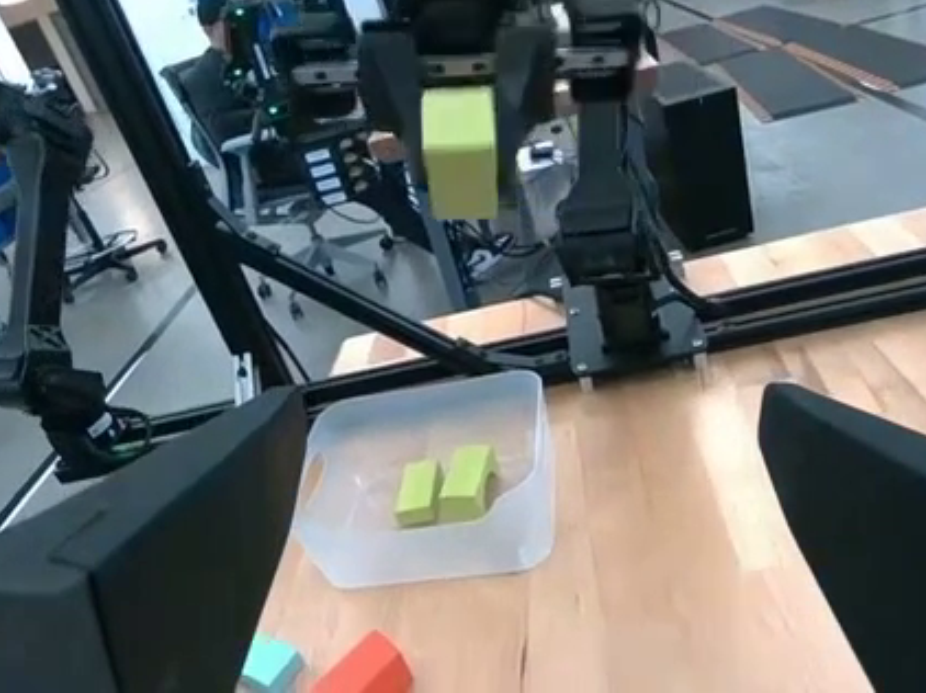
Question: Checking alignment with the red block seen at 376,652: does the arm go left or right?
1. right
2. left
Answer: 2

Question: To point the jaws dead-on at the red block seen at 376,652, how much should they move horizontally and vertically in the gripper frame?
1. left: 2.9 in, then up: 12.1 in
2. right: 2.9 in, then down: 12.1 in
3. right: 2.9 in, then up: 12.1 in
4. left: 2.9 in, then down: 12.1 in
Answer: 4

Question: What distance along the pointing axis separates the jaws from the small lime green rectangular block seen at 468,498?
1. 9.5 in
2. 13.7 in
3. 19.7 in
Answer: 2

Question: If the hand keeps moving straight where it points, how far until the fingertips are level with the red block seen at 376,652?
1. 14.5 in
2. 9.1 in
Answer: 2

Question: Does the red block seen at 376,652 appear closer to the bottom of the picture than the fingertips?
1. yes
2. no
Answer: 1

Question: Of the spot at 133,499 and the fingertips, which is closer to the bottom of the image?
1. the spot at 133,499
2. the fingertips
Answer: 1

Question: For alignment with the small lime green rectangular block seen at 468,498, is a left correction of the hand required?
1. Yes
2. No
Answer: 1

